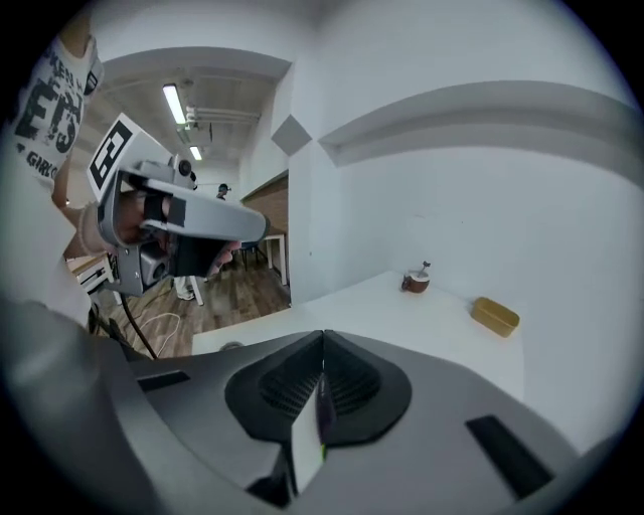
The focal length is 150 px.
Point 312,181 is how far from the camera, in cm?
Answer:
92.2 centimeters.
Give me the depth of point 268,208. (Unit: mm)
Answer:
2672 millimeters.
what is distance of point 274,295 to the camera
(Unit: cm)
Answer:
197.8 centimeters.
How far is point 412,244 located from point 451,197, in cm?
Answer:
26.5 centimeters.
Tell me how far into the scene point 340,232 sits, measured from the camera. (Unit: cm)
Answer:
105.1 centimeters.
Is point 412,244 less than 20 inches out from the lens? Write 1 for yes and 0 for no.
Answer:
0
